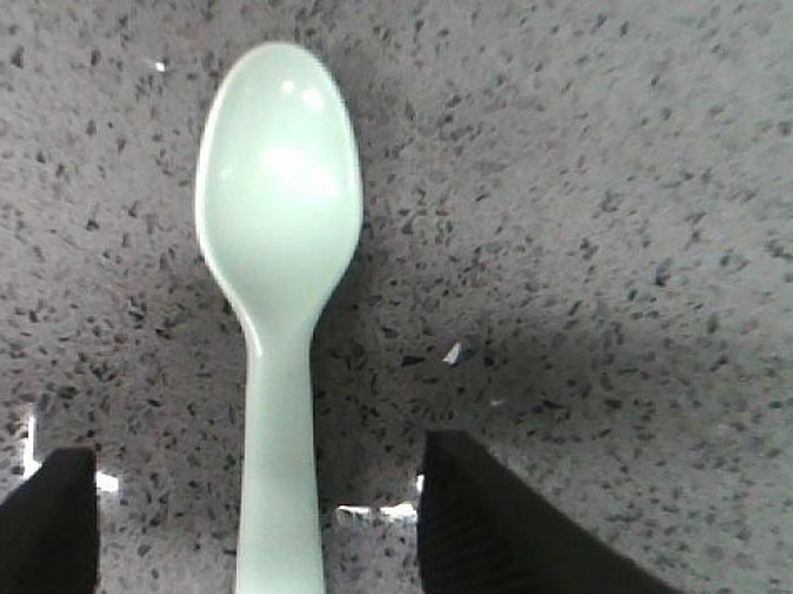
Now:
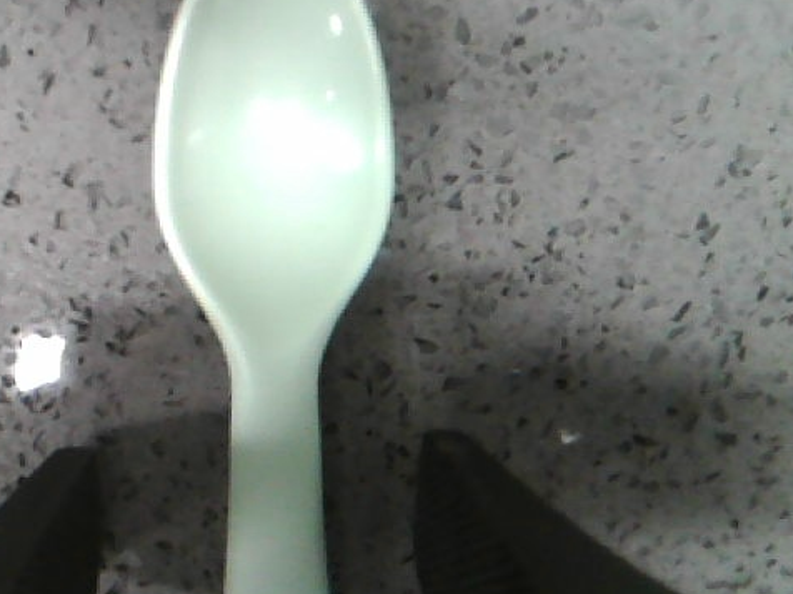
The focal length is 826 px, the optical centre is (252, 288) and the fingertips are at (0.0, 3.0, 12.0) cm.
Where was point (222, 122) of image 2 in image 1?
[242, 170]
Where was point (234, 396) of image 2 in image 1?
[249, 366]
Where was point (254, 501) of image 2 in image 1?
[262, 456]
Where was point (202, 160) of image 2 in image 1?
[229, 194]
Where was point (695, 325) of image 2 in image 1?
[584, 318]
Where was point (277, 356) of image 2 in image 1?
[280, 336]
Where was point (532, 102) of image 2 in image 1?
[459, 160]
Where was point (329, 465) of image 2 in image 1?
[319, 423]
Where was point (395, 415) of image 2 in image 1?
[368, 384]
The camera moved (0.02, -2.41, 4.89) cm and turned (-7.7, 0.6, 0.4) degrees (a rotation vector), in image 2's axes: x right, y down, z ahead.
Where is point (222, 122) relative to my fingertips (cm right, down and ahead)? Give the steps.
Same point in image 1: (242, 170)
Lens distortion: small
With the camera's turn undone = (242, 170) rotated by (7.7, -0.6, -0.4) degrees = (232, 54)
Shift in y = 54 - 122 = -68 px
Pixels from centre = 54 - 288 = -234 px
Depth = (focal length * move down - pixels from centre * move ahead) / shift = (826 * (-2.41) - (-234) * 4.89) / (-68) = (-1990.66 - (-1144.26)) / (-68) = -846.4 / (-68) = 12.4 cm
Right of the camera = (x - centre x) * depth / focal length = (222 - 252) * 12.4 / 826 = -0.5 cm
Down from the camera = (y - centre y) * depth / focal length = (122 - 288) * 12.4 / 826 = -2.5 cm
From the fingertips = (right, down, depth) - fingertips = (-0.5, -2.5, 12.4) - (0.0, 3.0, 12.0) = (-0.5, -5.5, 0.4) cm
Would closing now pinch that exact spot? no
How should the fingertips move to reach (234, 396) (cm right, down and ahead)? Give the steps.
Same point in image 1: (249, 366)
Lens distortion: small
With the camera's turn undone = (249, 366) rotated by (7.7, -0.6, -0.4) degrees = (241, 255)
Shift in y = 255 - 396 = -141 px
Pixels from centre = 255 - 288 = -33 px
Depth = (focal length * move down - pixels from centre * move ahead) / shift = (826 * (-2.41) - (-33) * 4.89) / (-141) = (-1990.66 - (-161.37)) / (-141) = -1829.29 / (-141) = 13.0 cm
Right of the camera = (x - centre x) * depth / focal length = (234 - 252) * 13.0 / 826 = -0.3 cm
Down from the camera = (y - centre y) * depth / focal length = (396 - 288) * 13.0 / 826 = 1.7 cm
From the fingertips = (right, down, depth) - fingertips = (-0.3, 1.7, 13.0) - (0.0, 3.0, 12.0) = (-0.3, -1.3, 1.0) cm
Would closing now pinch that exact spot? maybe
